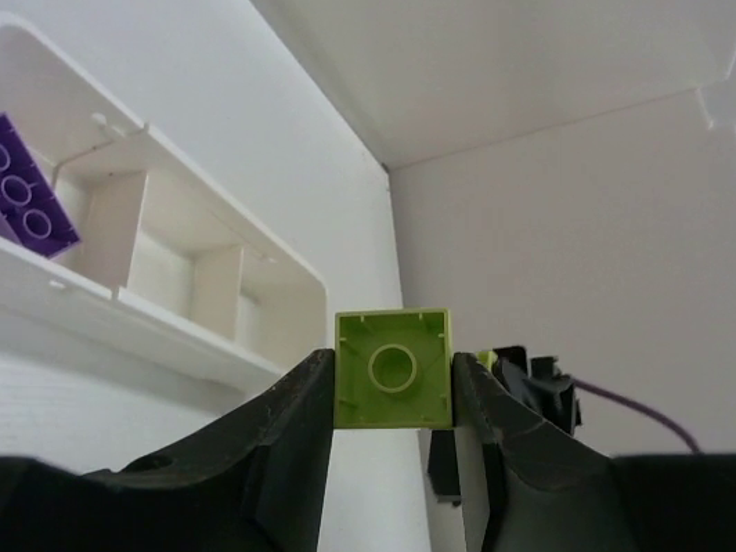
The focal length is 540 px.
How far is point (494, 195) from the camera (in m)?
0.891
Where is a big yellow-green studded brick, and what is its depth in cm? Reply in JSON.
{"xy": [394, 352], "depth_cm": 14.9}
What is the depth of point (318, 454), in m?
0.117
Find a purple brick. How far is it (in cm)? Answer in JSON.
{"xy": [20, 209], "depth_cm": 24.2}
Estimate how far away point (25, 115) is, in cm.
25.0
